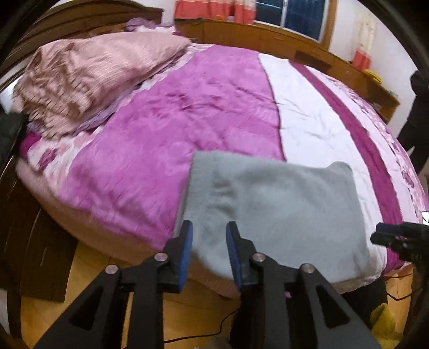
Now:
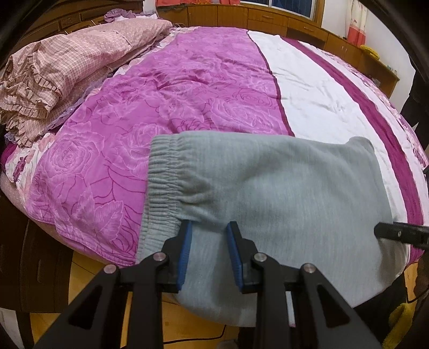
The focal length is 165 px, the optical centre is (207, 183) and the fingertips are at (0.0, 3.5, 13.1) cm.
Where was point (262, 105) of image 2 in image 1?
[265, 134]
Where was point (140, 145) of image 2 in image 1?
[174, 157]
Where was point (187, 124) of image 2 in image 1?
[210, 146]
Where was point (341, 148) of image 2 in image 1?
[322, 171]
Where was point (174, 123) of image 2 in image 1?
[200, 143]
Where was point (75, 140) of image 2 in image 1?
[117, 144]
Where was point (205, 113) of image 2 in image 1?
[222, 138]
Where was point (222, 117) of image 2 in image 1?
[234, 143]
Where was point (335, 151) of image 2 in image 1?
[316, 172]
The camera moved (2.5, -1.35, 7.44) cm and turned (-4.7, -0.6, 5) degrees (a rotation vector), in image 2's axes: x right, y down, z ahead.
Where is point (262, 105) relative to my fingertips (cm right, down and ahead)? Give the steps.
Match in image 1: (265, 134)
Lens distortion: too large to triangulate
Estimated depth ~ 23.2 cm
Right of the camera ~ 8.8 cm
Down from the camera ~ -12.4 cm
Offset = (right, down, depth) - fingertips = (8.8, -12.4, 23.2) - (0.0, 3.5, 13.1) = (8.8, -15.9, 10.1) cm
Between the fingers? no
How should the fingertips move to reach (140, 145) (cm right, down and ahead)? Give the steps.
Match in image 1: (174, 157)
Lens distortion: too large to triangulate
Estimated depth ~ 18.4 cm
Right of the camera ~ -8.1 cm
Down from the camera ~ -4.5 cm
Offset = (right, down, depth) - fingertips = (-8.1, -4.5, 18.4) - (0.0, 3.5, 13.1) = (-8.1, -8.0, 5.3) cm
Between the fingers? no
